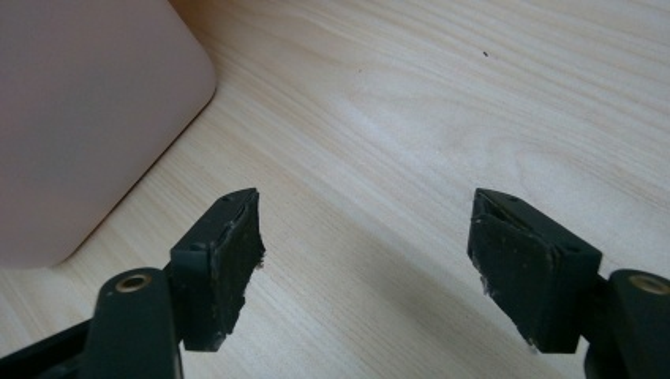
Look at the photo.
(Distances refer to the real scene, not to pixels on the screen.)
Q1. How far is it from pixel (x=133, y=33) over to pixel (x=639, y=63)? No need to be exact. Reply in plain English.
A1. Around 23 centimetres, point to point.

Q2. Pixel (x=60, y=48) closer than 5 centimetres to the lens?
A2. No.

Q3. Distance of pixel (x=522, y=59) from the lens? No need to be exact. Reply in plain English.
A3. Close to 17 centimetres.

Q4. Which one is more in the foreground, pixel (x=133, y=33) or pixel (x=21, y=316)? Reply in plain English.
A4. Pixel (x=133, y=33) sits closer.

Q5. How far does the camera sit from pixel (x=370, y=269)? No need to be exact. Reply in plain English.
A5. It's about 15 centimetres away.

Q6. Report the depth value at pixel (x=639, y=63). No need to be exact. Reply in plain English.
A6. Pixel (x=639, y=63) sits about 16 centimetres away.

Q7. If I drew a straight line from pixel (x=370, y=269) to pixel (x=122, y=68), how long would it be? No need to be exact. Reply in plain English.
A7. Just about 14 centimetres.

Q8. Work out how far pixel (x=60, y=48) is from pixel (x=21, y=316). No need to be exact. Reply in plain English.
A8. Close to 14 centimetres.

